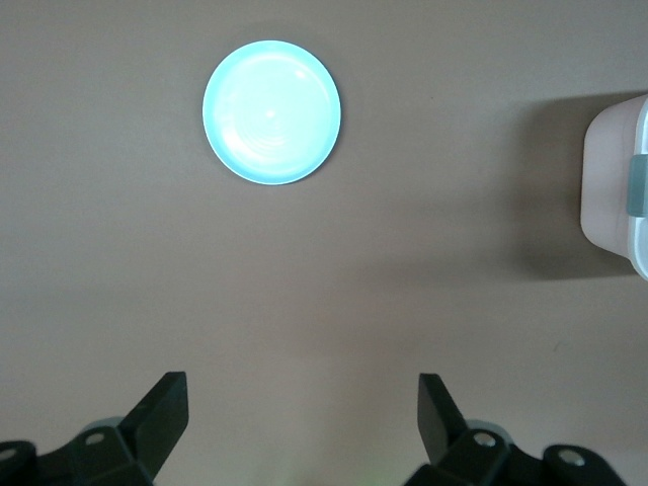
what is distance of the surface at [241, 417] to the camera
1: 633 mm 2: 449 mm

1

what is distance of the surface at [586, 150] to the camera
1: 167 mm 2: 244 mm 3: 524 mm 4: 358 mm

3

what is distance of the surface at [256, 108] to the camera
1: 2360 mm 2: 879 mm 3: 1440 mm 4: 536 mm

4

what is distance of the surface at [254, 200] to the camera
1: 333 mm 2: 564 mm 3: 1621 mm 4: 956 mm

2

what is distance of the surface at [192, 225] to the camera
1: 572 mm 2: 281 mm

1

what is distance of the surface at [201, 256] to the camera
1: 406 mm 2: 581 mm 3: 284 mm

2

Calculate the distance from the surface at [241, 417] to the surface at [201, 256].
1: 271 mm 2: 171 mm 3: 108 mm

1

